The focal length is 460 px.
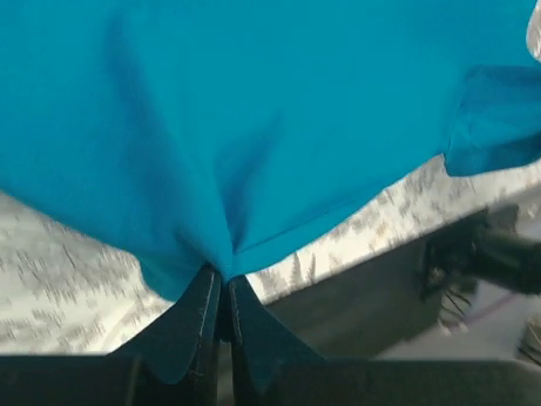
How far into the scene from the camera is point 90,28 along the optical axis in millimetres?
209

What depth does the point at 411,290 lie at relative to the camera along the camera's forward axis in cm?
48.8

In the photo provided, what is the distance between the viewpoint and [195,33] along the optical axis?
25.1 centimetres

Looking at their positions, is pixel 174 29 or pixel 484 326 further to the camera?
pixel 484 326

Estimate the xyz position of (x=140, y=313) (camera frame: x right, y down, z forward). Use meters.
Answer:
(-0.078, 0.067, 0.268)

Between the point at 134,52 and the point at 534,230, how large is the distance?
2.111ft

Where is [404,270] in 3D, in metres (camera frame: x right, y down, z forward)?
(0.131, 0.067, 0.466)

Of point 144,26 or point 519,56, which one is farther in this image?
point 519,56

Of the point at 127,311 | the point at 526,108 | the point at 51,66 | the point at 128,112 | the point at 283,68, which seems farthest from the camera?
the point at 526,108

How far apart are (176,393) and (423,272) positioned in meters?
0.485

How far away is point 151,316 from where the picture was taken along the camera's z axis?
274mm

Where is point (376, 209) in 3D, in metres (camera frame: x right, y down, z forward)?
(0.090, 0.006, 0.407)

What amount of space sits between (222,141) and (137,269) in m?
0.089

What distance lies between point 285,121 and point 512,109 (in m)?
0.207

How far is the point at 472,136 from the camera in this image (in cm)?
39.7

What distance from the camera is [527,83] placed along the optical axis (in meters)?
0.392

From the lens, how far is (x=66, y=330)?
9.38 inches

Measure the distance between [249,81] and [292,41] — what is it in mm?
42

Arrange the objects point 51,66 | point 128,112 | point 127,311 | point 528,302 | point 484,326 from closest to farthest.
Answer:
point 51,66 < point 128,112 < point 127,311 < point 484,326 < point 528,302

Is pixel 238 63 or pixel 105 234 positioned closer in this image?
pixel 105 234

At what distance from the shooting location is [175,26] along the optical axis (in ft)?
0.791

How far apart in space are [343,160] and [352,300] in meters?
0.148

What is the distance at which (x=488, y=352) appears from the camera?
69.0 centimetres
